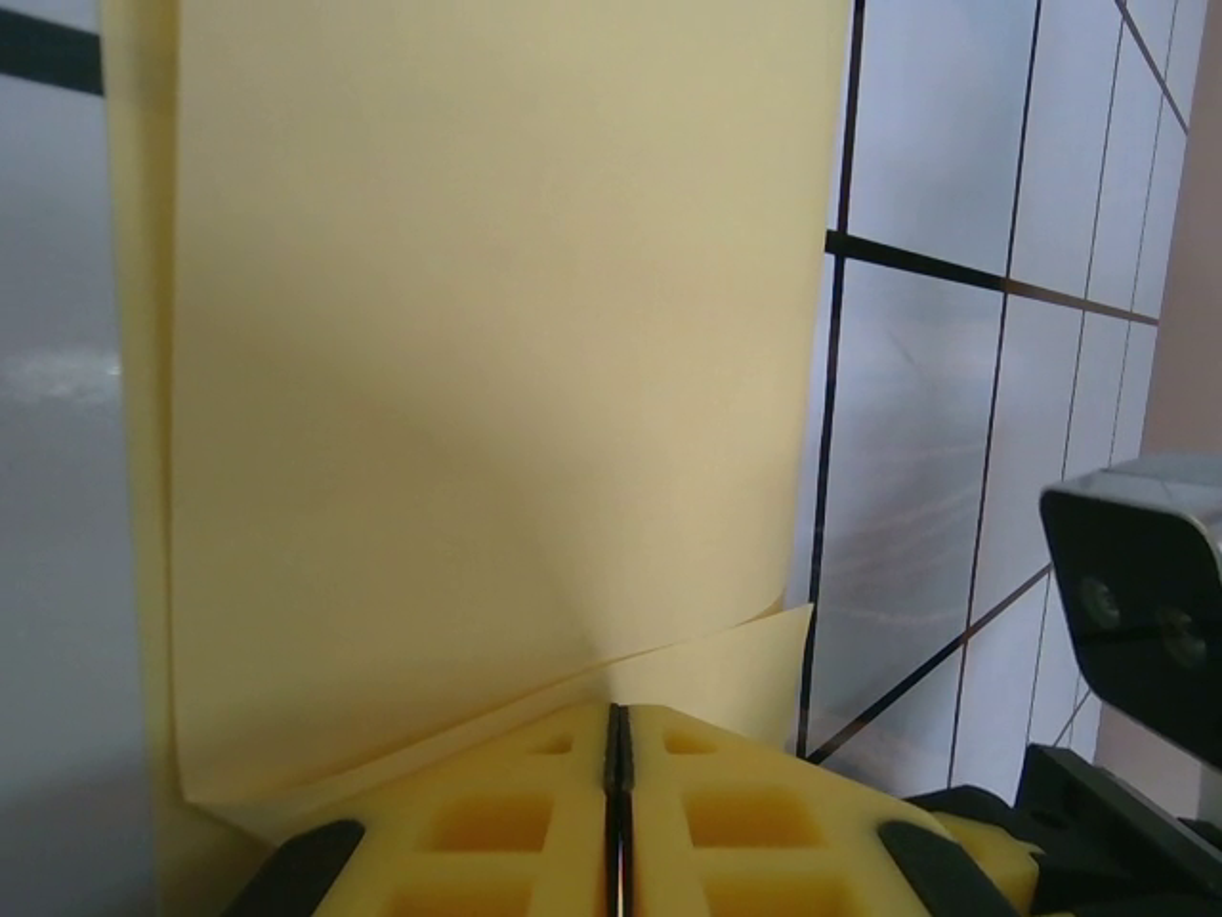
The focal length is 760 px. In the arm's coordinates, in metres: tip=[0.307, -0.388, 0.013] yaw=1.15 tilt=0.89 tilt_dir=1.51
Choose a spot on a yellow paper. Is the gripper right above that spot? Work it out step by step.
Yellow paper: at (499, 277)
Spot straight below the gripper: (583, 721)
Offset right in the picture ≈ -0.013 m
Offset up in the picture ≈ 0.056 m
Picture right, in the arm's axes = (cos(yaw), sin(yaw)) = (cos(1.15), sin(1.15)) = (0.408, 0.913)
Picture up, in the arm's axes = (-sin(yaw), cos(yaw)) = (-0.913, 0.408)
Move = offset right × picture right + offset up × picture up = -0.013 × (0.408, 0.913) + 0.056 × (-0.913, 0.408) = (-0.056, 0.011) m
New position = tip + move = (0.307, -0.388) + (-0.056, 0.011) = (0.251, -0.377) m
Length of the move = √((-0.056)² + 0.011²) = 0.057 m
Lined up (within 0.02 m)? 0.057 ≥ 0.02, so no
